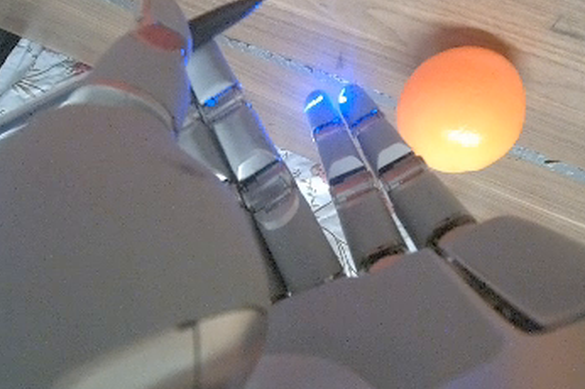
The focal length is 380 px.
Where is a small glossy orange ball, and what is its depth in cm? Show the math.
Position in the image: (460, 105)
Edge pixels: (421, 65), (507, 151)
Size in the image = √((507 − 421)² + (151 − 65)²) = 122 px
Physical size ≈ 7.0 cm
Distance = focal length × physical size / size in the image = 380 × 7.0 / 122 = 21.8 cm
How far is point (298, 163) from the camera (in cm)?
61.8
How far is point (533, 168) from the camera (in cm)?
34.4
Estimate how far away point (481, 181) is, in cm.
41.6
